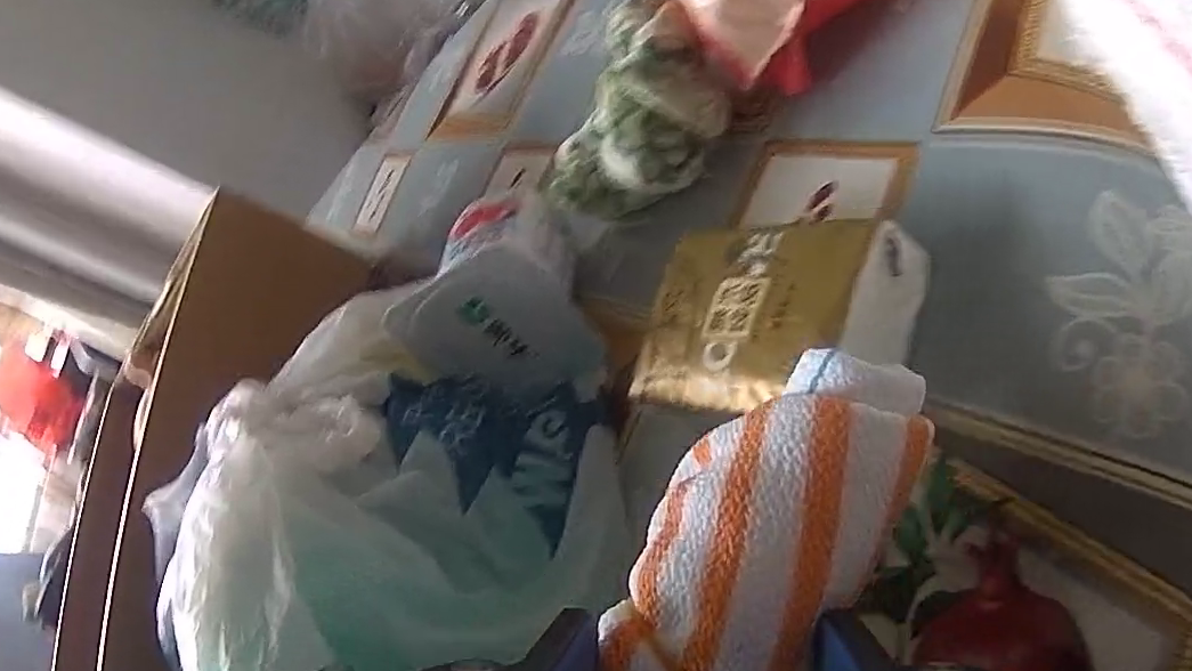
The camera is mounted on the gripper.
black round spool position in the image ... black round spool not visible
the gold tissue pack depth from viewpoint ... 21.7 centimeters
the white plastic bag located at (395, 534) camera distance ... 25.0 centimeters
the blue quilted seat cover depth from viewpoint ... not in view
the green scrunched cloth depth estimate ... 27.9 centimeters
